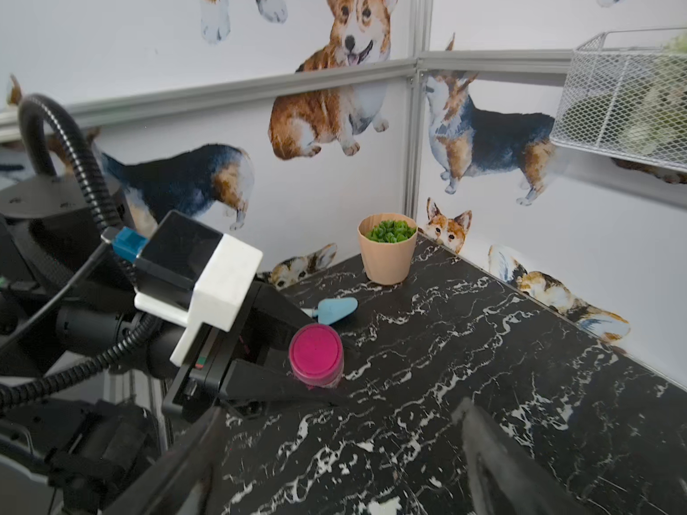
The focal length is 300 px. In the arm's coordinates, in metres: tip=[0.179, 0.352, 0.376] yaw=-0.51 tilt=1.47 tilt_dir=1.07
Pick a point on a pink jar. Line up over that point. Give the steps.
Pink jar: pixel (316, 354)
Spot straight below the gripper: below the image
Gap right in the image ≈ -0.022 m
Gap up in the image ≈ 0.064 m
Image right, in the arm's axes = (cos(yaw), sin(yaw)) = (cos(-0.51), sin(-0.51)) = (0.873, -0.488)
Image up, in the arm's axes = (-sin(yaw), cos(yaw)) = (0.488, 0.873)
Move = gap right · image right + gap up · image up = -0.022 · (0.873, -0.488) + 0.064 · (0.488, 0.873) = (0.012, 0.067) m
Target = tip + move = (0.179, 0.352) + (0.012, 0.067) = (0.191, 0.419) m
Distance to move = √(0.012² + 0.067²) = 0.068 m
Lined up before moving (within 0.02 m)? 0.068 ≥ 0.02, so no
